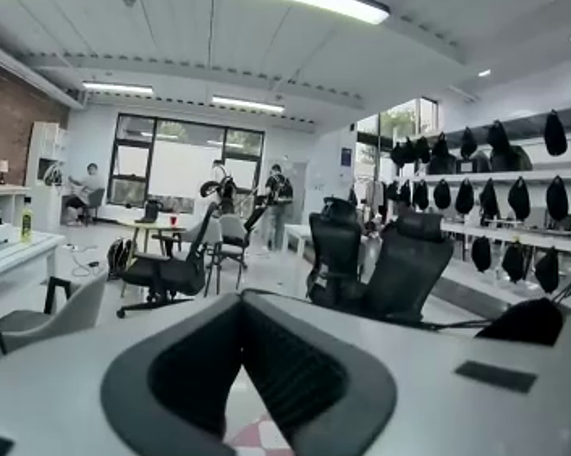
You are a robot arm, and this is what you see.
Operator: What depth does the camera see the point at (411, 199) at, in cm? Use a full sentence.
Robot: The point at (411, 199) appears at a camera distance of 234.9cm.
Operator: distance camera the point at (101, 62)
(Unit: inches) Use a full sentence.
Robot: From the viewpoint of this photo, the point at (101, 62) is 91.8in away.
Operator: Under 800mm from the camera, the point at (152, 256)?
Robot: No.
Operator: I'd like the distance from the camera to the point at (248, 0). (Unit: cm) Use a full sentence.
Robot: The z-distance from the camera to the point at (248, 0) is 158.9cm.
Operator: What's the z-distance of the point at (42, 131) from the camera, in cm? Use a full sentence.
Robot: The point at (42, 131) is at a depth of 263.5cm.
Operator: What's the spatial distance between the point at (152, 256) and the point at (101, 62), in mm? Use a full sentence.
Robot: distance from the point at (152, 256) to the point at (101, 62) is roughly 3217mm
